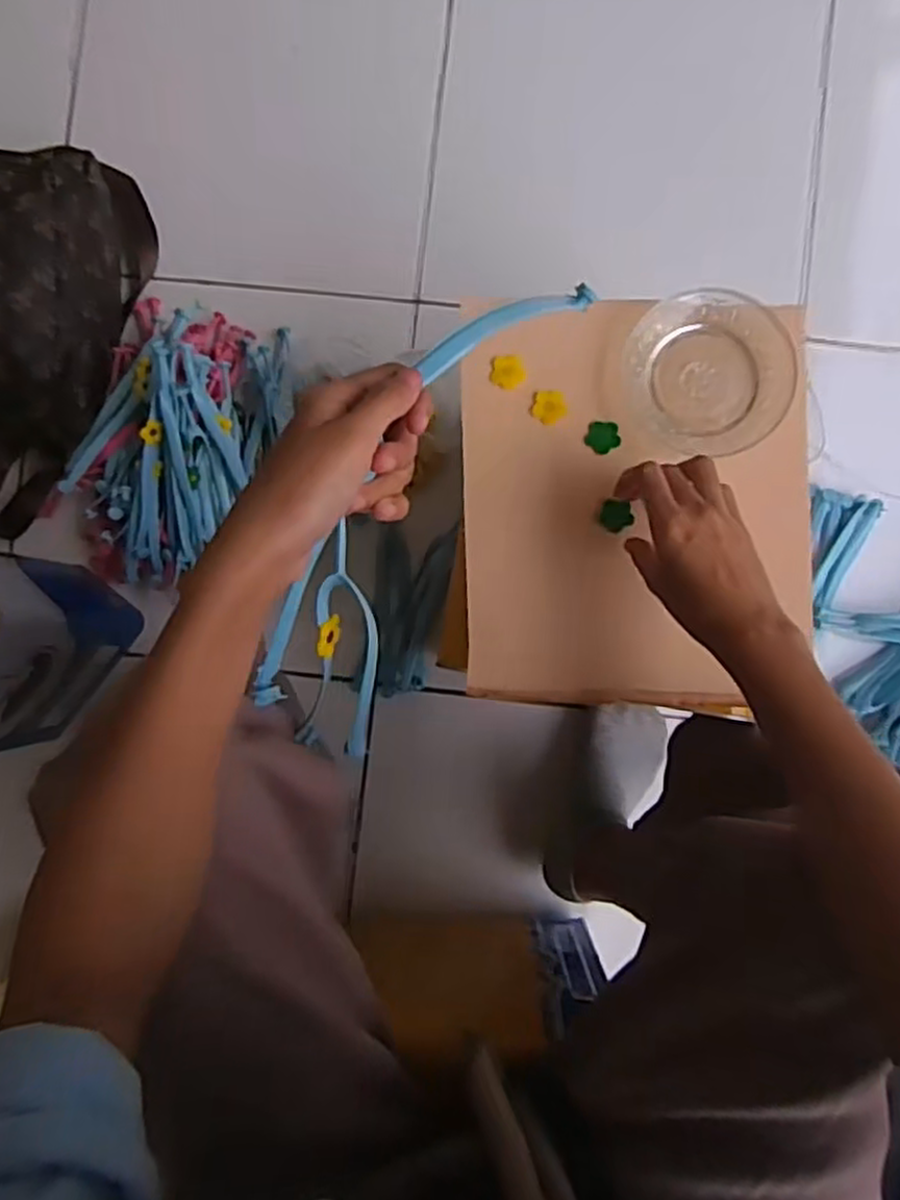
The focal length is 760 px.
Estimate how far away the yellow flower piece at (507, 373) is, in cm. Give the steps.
Opposite edges: (489, 373), (526, 373)
Physical size ≈ 2.6 cm
Size in pixels = 526 − 489 = 37 px
Depth = focal length × physical size / size in pixels = 760 × 2.6 / 37 = 53.4 cm
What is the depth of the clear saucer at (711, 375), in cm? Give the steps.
Opposite edges: (623, 374), (798, 374)
Physical size ≈ 12.1 cm
Size in pixels = 798 − 623 = 175 px
Depth = focal length × physical size / size in pixels = 760 × 12.1 / 175 = 52.5 cm
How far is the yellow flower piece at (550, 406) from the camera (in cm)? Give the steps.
Opposite edges: (529, 409), (567, 408)
Physical size ≈ 2.6 cm
Size in pixels = √((567 − 529)² + (409 − 408)²) = 38 px
Depth = focal length × physical size / size in pixels = 760 × 2.6 / 38 = 52.0 cm
